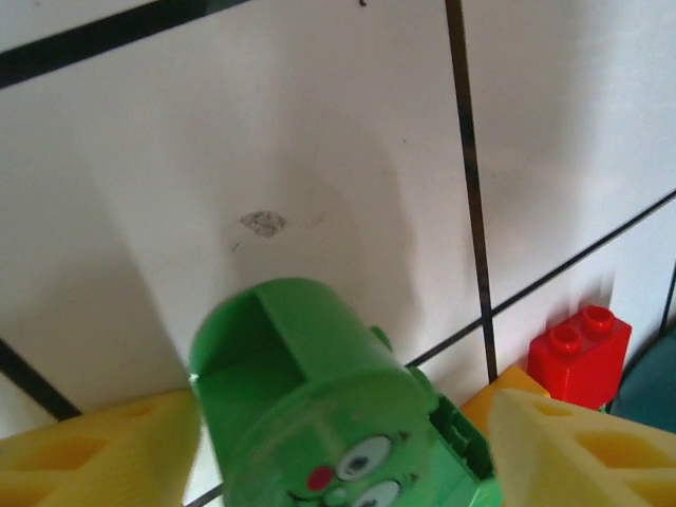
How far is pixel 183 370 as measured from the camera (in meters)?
0.087

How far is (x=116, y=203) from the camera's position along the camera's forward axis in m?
0.068

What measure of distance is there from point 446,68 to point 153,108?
0.186 feet

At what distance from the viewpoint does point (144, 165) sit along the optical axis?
6.7 centimetres

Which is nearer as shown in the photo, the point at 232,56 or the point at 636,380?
the point at 232,56

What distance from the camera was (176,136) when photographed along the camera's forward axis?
0.068 metres

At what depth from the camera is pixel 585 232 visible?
0.132 meters

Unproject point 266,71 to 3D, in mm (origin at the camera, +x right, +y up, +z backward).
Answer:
(-12, 31, -70)

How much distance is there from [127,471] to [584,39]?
129mm

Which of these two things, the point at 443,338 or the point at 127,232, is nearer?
the point at 127,232

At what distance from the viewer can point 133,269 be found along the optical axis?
74 millimetres

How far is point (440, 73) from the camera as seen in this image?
3.33 inches

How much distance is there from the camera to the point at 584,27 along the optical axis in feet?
0.316

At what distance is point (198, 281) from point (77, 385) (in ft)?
0.097

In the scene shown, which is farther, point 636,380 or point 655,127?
point 636,380

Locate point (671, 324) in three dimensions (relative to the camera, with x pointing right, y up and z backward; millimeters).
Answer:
(159, -33, -196)

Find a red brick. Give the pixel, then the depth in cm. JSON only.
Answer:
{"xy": [579, 354], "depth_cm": 13.8}

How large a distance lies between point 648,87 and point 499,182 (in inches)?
2.17
